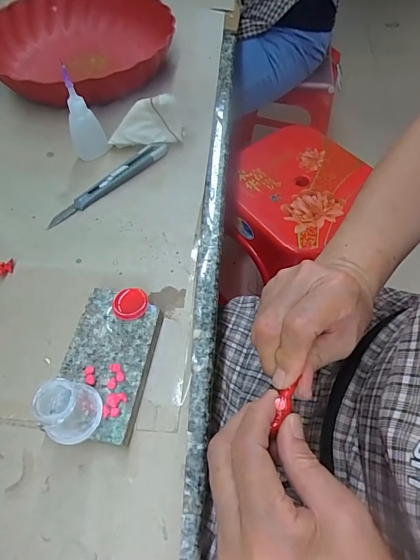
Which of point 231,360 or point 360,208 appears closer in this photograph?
point 360,208

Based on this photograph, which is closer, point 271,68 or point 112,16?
point 112,16

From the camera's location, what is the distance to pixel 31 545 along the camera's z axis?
224 millimetres

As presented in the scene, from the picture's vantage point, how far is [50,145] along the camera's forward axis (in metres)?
0.418

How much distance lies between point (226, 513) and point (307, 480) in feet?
0.147

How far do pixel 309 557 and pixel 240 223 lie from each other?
0.610 m

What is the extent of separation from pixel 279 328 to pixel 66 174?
1.027 ft

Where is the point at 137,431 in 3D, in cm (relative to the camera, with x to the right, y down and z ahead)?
(-5.2, 10.9, 25.7)

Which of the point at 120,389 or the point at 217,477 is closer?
the point at 217,477

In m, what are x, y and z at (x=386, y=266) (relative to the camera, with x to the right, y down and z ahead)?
(0.143, -0.011, 0.290)

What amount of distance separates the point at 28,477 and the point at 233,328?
259 millimetres

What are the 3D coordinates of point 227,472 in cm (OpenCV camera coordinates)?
(0.9, 9.8, 18.2)

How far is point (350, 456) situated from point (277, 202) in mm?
508

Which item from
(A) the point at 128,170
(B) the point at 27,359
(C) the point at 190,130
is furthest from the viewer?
(C) the point at 190,130

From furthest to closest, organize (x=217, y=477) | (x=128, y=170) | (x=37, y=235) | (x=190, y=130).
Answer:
(x=190, y=130) → (x=128, y=170) → (x=37, y=235) → (x=217, y=477)

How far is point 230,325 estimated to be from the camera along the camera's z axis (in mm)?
441

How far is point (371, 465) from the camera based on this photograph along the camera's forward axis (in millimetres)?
255

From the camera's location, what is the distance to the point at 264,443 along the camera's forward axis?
17.7 cm

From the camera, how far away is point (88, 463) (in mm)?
247

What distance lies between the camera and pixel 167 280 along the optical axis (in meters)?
0.318

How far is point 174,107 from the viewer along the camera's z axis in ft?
1.316

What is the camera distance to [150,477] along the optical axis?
0.242 meters
